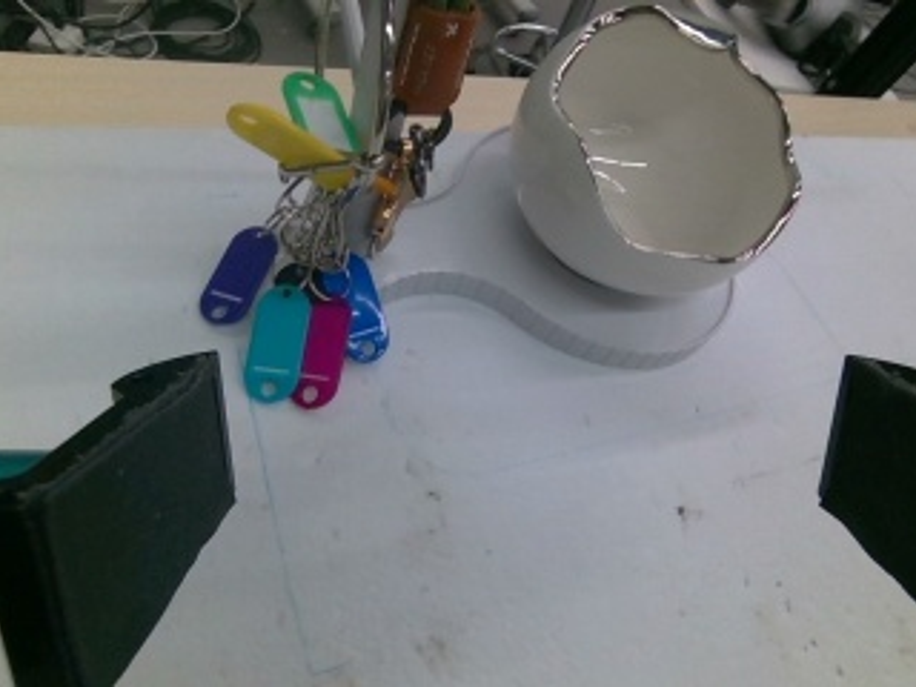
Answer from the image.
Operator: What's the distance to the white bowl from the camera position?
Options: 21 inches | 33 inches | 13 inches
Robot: 13 inches
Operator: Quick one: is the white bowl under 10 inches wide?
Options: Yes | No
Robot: Yes
